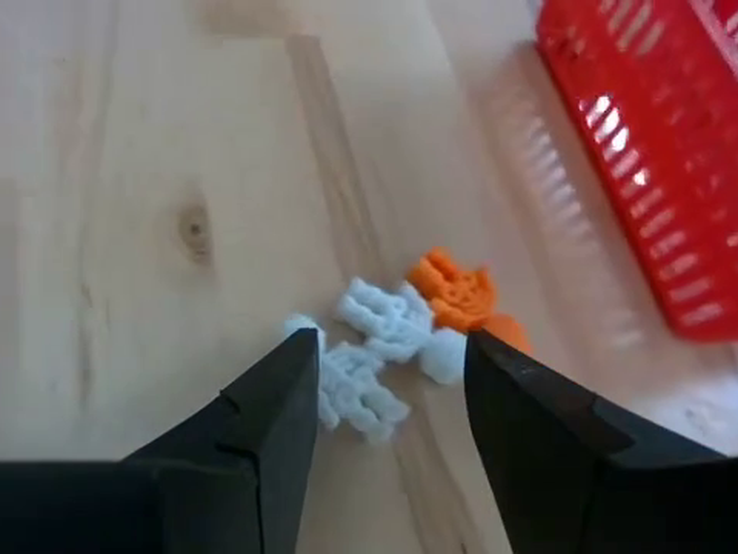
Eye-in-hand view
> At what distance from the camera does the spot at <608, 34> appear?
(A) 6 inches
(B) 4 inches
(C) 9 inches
A
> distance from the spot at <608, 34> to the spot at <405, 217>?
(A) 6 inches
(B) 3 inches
B
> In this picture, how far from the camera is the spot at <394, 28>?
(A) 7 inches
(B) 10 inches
A
